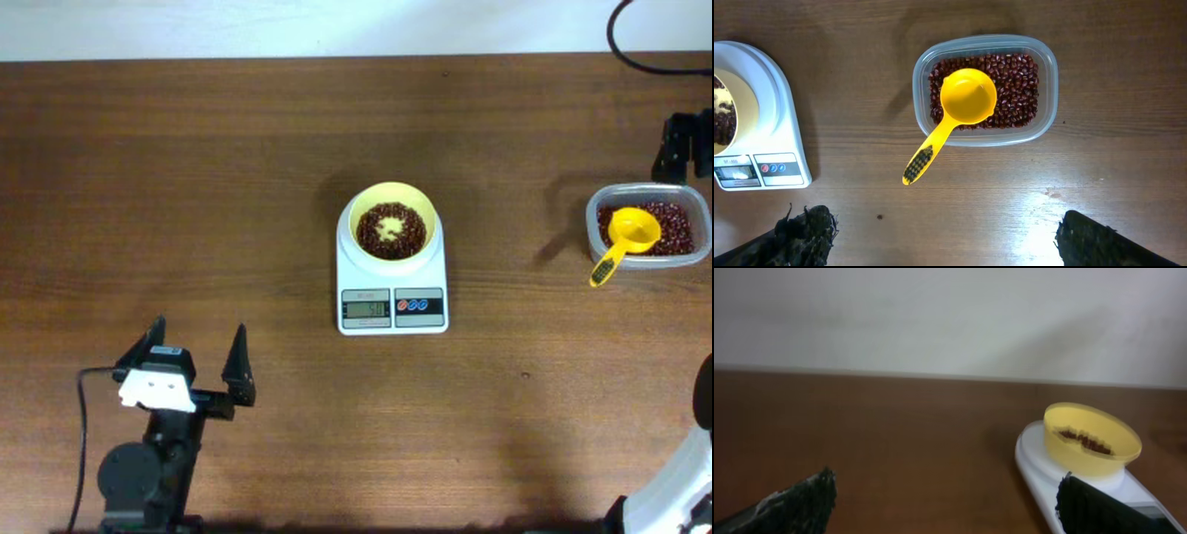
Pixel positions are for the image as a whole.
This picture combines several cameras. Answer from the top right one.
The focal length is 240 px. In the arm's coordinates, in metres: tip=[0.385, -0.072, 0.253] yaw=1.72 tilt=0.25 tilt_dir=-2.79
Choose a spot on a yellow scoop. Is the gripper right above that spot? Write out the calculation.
Yellow scoop: pixel (961, 103)
Spot straight below the gripper: (958, 130)
Offset right in the image ≈ 0.005 m
Offset up in the image ≈ 0.034 m
Image right, in the arm's axes = (cos(yaw), sin(yaw)) = (cos(1.72), sin(1.72)) = (-0.149, 0.989)
Image up, in the arm's axes = (-sin(yaw), cos(yaw)) = (-0.989, -0.149)
Move = offset right · image right + offset up · image up = 0.005 · (-0.149, 0.989) + 0.034 · (-0.989, -0.149) = (-0.034, 0.000) m
Target = tip + move = (0.385, -0.072) + (-0.034, 0.000) = (0.351, -0.072) m
Length of the move = √((-0.034)² + 0.000²) = 0.034 m
Lined up (within 0.02 m)? 0.034 ≥ 0.02, so no
